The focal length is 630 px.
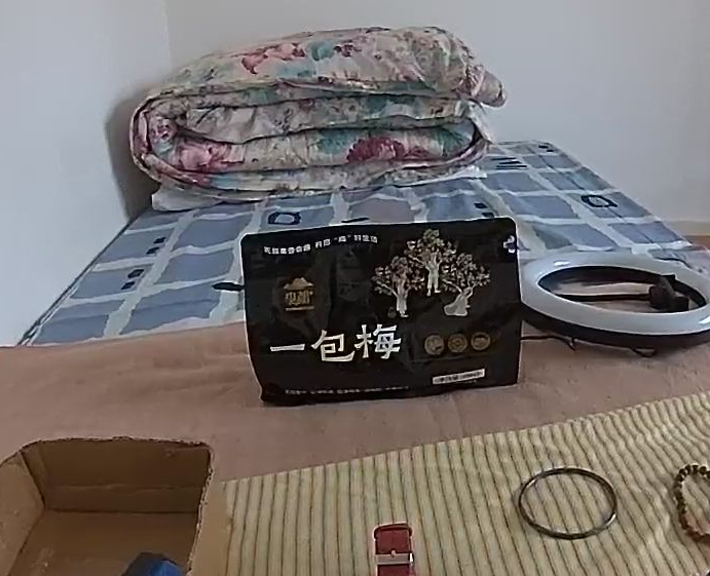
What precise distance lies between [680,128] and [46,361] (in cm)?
177.3

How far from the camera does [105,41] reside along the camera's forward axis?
116.5 centimetres

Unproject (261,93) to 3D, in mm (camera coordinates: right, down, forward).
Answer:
(-186, -379, 1186)

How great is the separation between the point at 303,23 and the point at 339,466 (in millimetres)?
1420

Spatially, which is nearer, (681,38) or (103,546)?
(103,546)

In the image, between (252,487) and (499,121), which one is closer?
(252,487)

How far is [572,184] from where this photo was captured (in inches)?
49.70

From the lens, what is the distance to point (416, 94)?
47.28 inches

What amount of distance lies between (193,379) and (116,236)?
2.317 ft

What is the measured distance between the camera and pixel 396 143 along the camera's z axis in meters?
1.257

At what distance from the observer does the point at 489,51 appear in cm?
162.8

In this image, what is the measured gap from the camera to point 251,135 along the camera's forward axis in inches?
48.36

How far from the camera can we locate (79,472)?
0.418 meters

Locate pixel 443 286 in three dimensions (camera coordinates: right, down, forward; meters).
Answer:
(0.075, -0.001, 0.536)

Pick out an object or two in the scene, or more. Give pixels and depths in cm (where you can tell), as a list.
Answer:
- open cardboard box (94,549): 38.9 cm
- dark bangle (568,503)

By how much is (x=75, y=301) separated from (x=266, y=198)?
1.580 ft

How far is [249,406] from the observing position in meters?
0.561

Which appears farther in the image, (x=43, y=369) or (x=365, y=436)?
(x=43, y=369)
